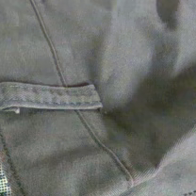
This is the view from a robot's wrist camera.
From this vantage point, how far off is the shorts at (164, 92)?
21.0 cm
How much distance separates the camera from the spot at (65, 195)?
17.2 cm
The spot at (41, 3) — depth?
20.4 cm
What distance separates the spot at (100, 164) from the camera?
18.3 cm
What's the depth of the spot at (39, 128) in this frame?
18.4 cm
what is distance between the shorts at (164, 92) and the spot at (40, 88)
8.1 cm
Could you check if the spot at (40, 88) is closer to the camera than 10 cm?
No
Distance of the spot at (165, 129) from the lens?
20.0 cm
